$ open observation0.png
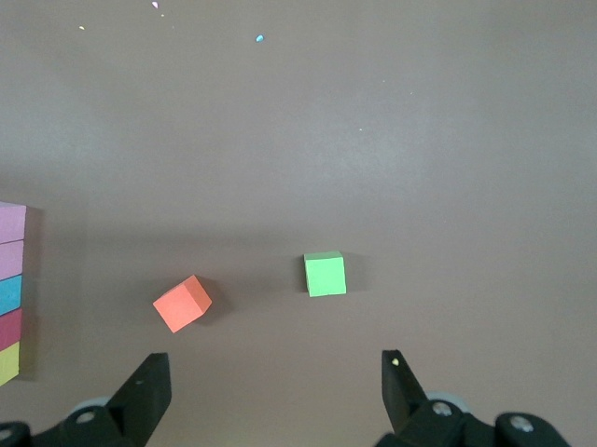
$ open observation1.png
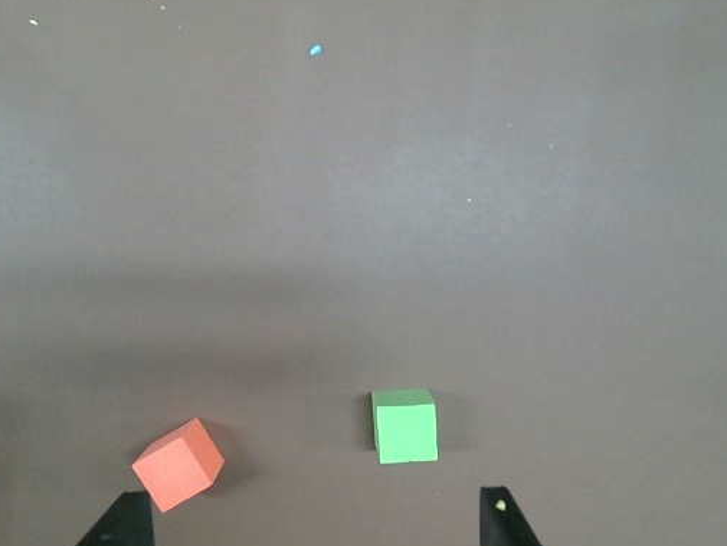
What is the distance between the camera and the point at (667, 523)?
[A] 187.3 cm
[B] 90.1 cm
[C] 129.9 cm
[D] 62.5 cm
D
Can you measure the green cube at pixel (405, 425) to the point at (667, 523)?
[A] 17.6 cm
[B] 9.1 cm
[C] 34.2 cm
C
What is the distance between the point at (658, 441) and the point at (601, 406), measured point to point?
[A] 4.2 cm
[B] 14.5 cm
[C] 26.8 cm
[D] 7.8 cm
D
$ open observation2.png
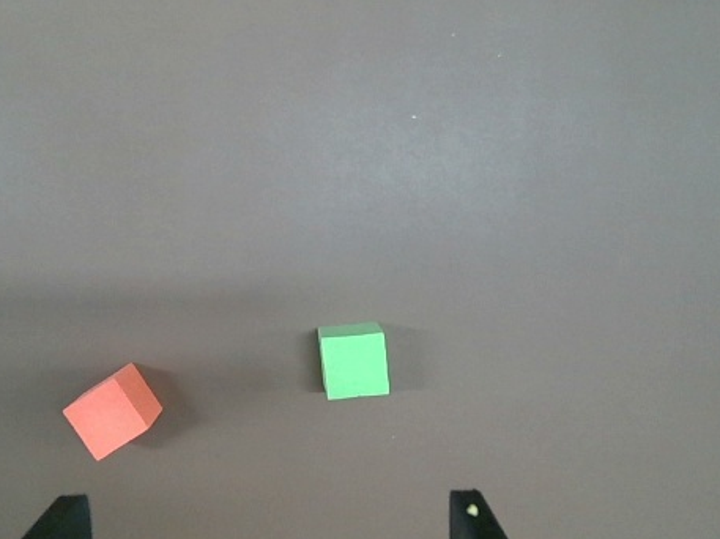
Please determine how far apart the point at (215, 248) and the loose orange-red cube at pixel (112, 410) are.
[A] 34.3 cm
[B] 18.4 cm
B
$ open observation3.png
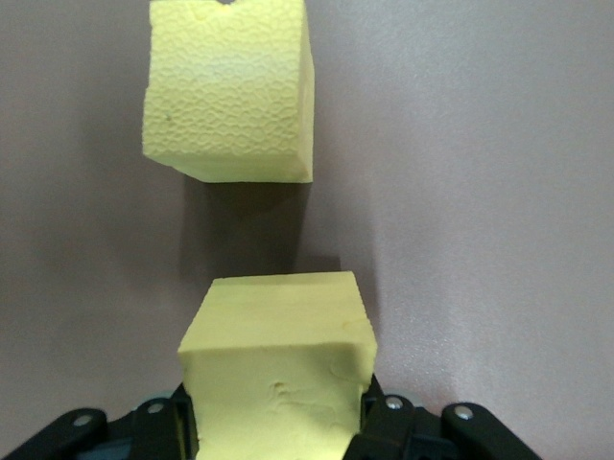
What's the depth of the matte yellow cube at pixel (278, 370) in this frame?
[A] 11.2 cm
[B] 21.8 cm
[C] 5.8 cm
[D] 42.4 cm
A
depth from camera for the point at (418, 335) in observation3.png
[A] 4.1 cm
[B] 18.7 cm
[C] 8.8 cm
B
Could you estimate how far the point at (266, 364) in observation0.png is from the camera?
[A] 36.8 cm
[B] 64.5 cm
B
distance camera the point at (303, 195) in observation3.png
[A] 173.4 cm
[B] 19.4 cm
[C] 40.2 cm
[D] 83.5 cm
B
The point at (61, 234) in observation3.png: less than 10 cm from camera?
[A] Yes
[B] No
B
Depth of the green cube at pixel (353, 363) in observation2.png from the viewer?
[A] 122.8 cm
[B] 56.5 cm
B
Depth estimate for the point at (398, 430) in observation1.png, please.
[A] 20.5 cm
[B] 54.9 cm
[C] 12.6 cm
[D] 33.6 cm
B
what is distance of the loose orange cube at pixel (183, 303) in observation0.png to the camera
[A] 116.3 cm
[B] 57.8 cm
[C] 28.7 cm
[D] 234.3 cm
B
